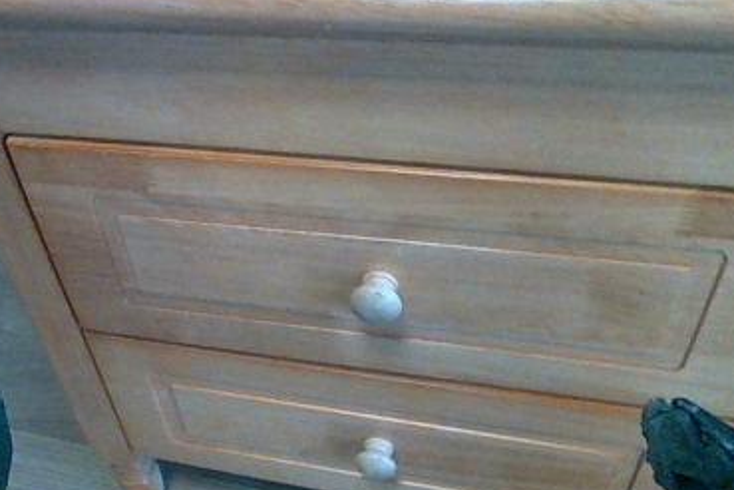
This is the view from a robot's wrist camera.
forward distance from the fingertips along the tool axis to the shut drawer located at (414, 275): 9.8 inches
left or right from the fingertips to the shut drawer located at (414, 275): Right
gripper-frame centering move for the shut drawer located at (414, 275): Right by 2.7 inches, down by 5.4 inches
